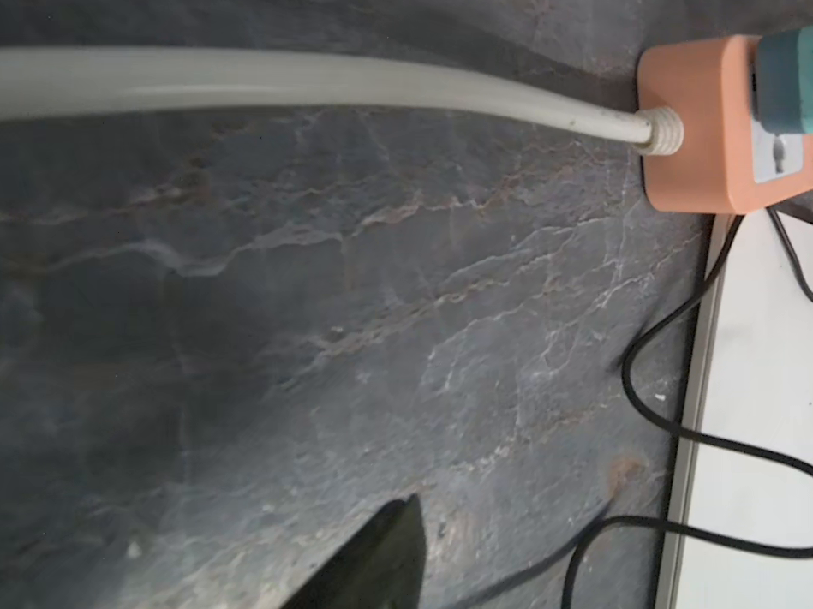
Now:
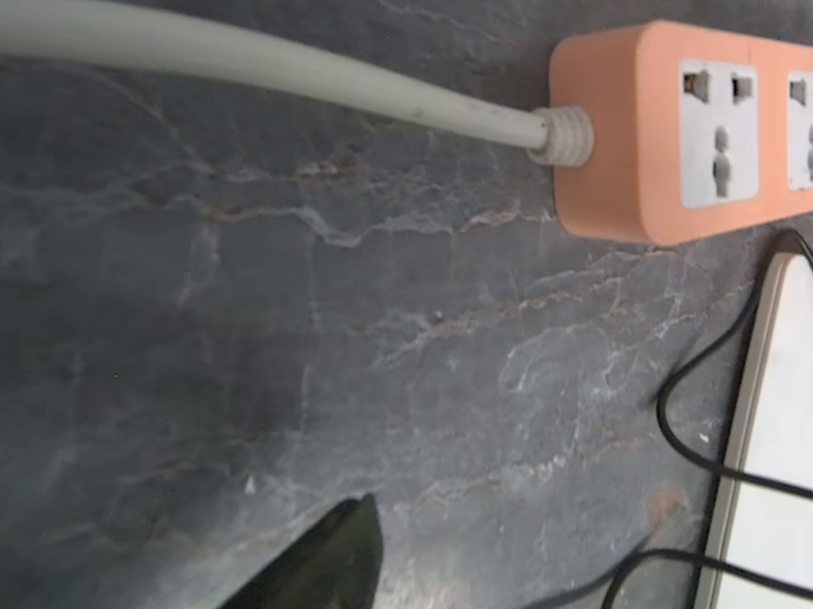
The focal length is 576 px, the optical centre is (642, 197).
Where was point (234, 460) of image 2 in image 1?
[106, 529]
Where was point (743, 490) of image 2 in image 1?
[701, 453]
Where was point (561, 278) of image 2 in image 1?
[482, 266]
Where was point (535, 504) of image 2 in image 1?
[479, 497]
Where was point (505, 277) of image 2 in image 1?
[415, 275]
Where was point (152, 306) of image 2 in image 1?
out of view
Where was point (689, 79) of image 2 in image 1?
moved
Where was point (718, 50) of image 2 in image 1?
moved
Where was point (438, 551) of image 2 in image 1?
hidden
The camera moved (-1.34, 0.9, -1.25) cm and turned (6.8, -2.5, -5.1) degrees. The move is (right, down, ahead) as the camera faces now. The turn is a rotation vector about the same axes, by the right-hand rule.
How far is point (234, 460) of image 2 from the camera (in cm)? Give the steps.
In image 1: (106, 529)
Lens distortion: small, but non-square pixels can throw off triangulation
Depth by eye ≈ 10.1 cm
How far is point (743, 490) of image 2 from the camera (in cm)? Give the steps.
In image 1: (701, 453)
Lens distortion: small, but non-square pixels can throw off triangulation
Depth by eye ≈ 19.6 cm
